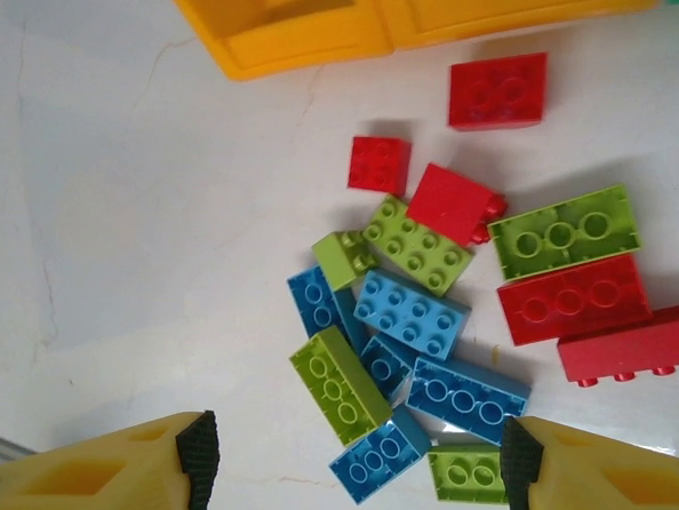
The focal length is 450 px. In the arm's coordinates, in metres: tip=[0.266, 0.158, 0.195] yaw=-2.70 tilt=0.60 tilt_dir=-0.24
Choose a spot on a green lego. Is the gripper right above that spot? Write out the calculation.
Green lego: at (590, 228)
Going straight down, the gripper lands at: (501, 311)
Offset right in the picture ≈ 0.039 m
Offset up in the picture ≈ 0.045 m
Picture right, in the arm's axes = (cos(yaw), sin(yaw)) = (cos(-2.70), sin(-2.70)) = (-0.904, -0.427)
Picture up, in the arm's axes = (-sin(yaw), cos(yaw)) = (0.427, -0.904)
Move = offset right × picture right + offset up × picture up = 0.039 × (-0.904, -0.427) + 0.045 × (0.427, -0.904) = (-0.016, -0.057) m
Goal = tip + move = (0.266, 0.158) + (-0.016, -0.057) = (0.250, 0.101) m
Distance to move = √((-0.016)² + (-0.057)²) = 0.059 m
Lined up (within 0.02 m)? 0.059 ≥ 0.02, so no
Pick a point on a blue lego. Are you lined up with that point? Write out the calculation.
Blue lego: at (399, 443)
Going straight down, the gripper lands at: (501, 311)
Offset right in the picture ≈ -0.058 m
Offset up in the picture ≈ -0.089 m
Picture right, in the arm's axes = (cos(yaw), sin(yaw)) = (cos(-2.70), sin(-2.70)) = (-0.904, -0.427)
Picture up, in the arm's axes = (-sin(yaw), cos(yaw)) = (0.427, -0.904)
Move = offset right × picture right + offset up × picture up = -0.058 × (-0.904, -0.427) + (-0.089) × (0.427, -0.904) = (0.014, 0.105) m
Goal = tip + move = (0.266, 0.158) + (0.014, 0.105) = (0.280, 0.263) m
Distance to move = √(0.014² + 0.105²) = 0.106 m
Lined up (within 0.02 m)? 0.106 ≥ 0.02, so no
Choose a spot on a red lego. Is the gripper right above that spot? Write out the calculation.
Red lego: at (496, 94)
Going straight down, the gripper lands at: (501, 311)
Offset right in the picture ≈ -0.007 m
Offset up in the picture ≈ 0.111 m
Picture right, in the arm's axes = (cos(yaw), sin(yaw)) = (cos(-2.70), sin(-2.70)) = (-0.904, -0.427)
Picture up, in the arm's axes = (-sin(yaw), cos(yaw)) = (0.427, -0.904)
Move = offset right × picture right + offset up × picture up = -0.007 × (-0.904, -0.427) + 0.111 × (0.427, -0.904) = (0.054, -0.097) m
Goal = tip + move = (0.266, 0.158) + (0.054, -0.097) = (0.320, 0.061) m
Distance to move = √(0.054² + (-0.097)²) = 0.111 m
Lined up (within 0.02 m)? 0.111 ≥ 0.02, so no
